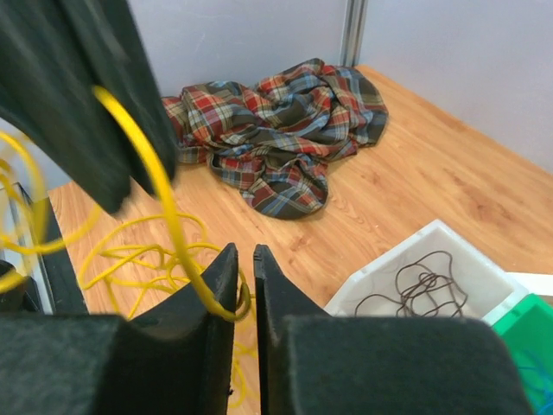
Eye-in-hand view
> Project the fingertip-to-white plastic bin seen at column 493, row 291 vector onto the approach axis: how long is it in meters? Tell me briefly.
Around 0.108 meters to go.
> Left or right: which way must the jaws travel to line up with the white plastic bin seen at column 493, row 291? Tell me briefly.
Should be right.
